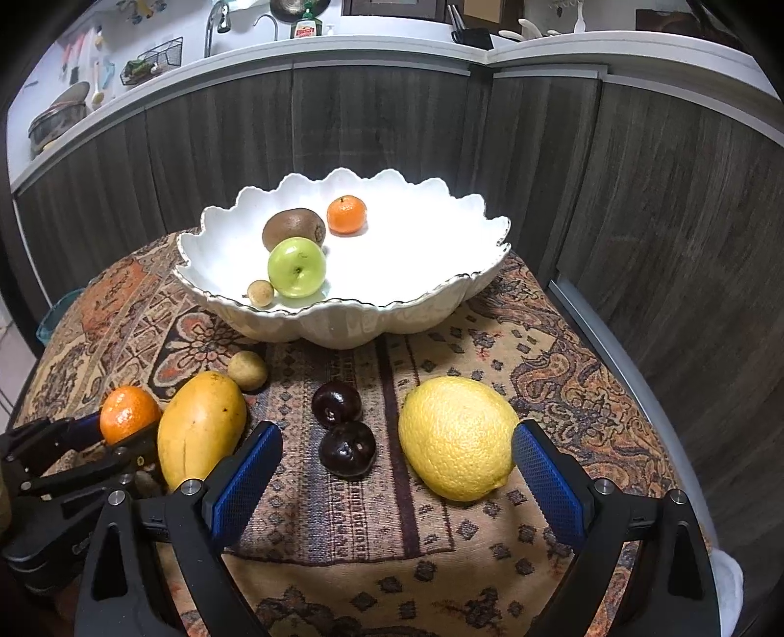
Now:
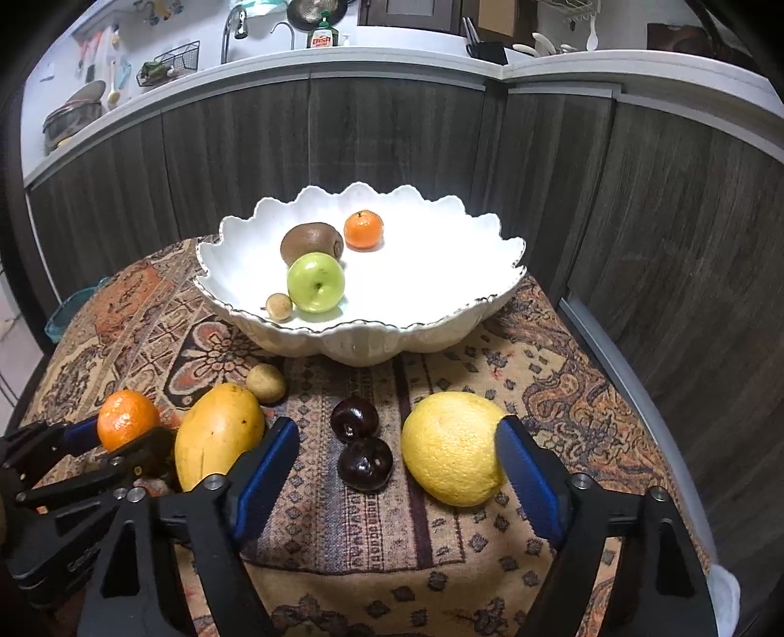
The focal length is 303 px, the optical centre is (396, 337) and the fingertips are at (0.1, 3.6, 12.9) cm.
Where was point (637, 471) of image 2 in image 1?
[632, 452]
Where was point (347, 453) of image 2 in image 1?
[329, 438]
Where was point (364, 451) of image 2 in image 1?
[345, 436]
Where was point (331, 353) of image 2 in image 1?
[309, 335]
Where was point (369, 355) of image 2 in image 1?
[348, 336]
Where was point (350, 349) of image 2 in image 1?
[327, 329]
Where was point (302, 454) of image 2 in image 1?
[284, 441]
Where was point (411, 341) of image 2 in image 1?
[390, 320]
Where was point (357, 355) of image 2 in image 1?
[335, 335]
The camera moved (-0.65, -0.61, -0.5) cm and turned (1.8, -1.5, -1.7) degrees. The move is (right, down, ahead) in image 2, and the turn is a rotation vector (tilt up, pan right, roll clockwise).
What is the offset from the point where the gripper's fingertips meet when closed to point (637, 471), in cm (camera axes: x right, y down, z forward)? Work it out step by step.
In image 1: (632, 452)
Lens distortion: too large to triangulate
Depth ≈ 14.5 cm
Right of the camera ≈ 16.8 cm
Down from the camera ≈ 9.3 cm
Offset = (right, down, depth) - fingertips = (16.8, 9.3, 14.5) - (0.1, 3.6, 12.9) = (16.7, 5.7, 1.6) cm
Is that point where the fingertips would close? no
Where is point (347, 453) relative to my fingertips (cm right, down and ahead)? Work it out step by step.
In image 1: (329, 438)
Lens distortion: too large to triangulate
Depth ≈ 14.5 cm
Right of the camera ≈ -2.5 cm
Down from the camera ≈ 5.9 cm
Offset = (right, down, depth) - fingertips = (-2.5, 5.9, 14.5) - (0.1, 3.6, 12.9) = (-2.6, 2.3, 1.6) cm
Is that point where the fingertips would close? no
